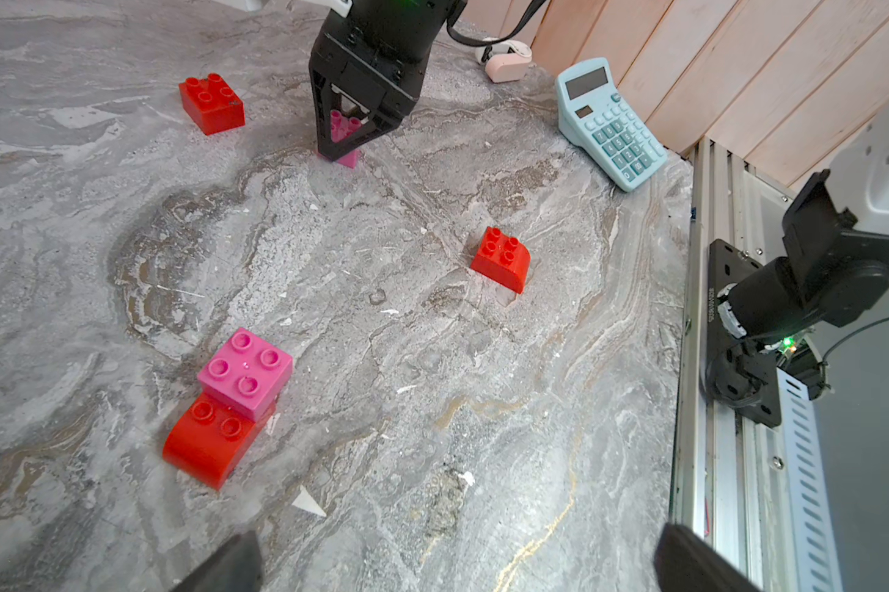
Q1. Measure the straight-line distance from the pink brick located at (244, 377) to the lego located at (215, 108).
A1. 21.3 centimetres

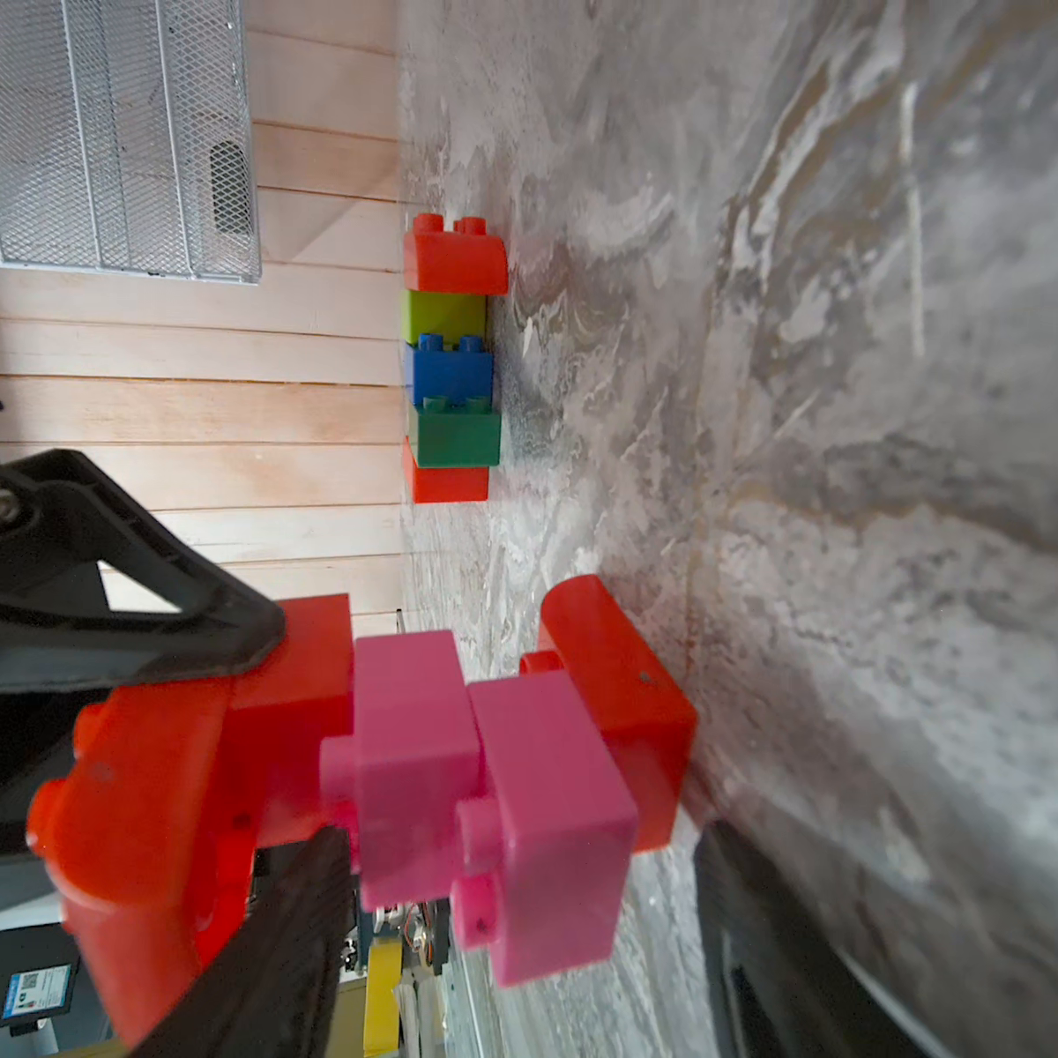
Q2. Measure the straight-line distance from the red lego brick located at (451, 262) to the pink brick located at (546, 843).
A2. 18.1 centimetres

